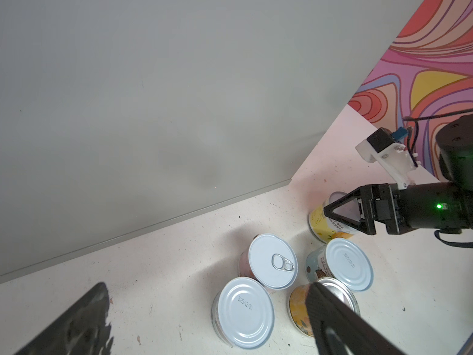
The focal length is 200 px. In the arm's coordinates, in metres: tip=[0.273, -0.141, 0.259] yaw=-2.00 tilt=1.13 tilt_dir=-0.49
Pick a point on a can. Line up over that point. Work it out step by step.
Can: pixel (241, 313)
Where the gripper would land: (181, 332)
Gap right in the image ≈ 0.072 m
Gap up in the image ≈ 0.015 m
Image right, in the arm's axes = (cos(yaw), sin(yaw)) = (cos(-2.00), sin(-2.00)) = (-0.416, -0.909)
Image up, in the arm's axes = (-sin(yaw), cos(yaw)) = (0.909, -0.416)
Move = gap right × image right + gap up × image up = 0.072 × (-0.416, -0.909) + 0.015 × (0.909, -0.416) = (-0.016, -0.072) m
Goal = tip + move = (0.273, -0.141) + (-0.016, -0.072) = (0.257, -0.213) m
Length of the move = √((-0.016)² + (-0.072)²) = 0.074 m
Lined up already (within 0.02 m)? 0.074 ≥ 0.02, so no
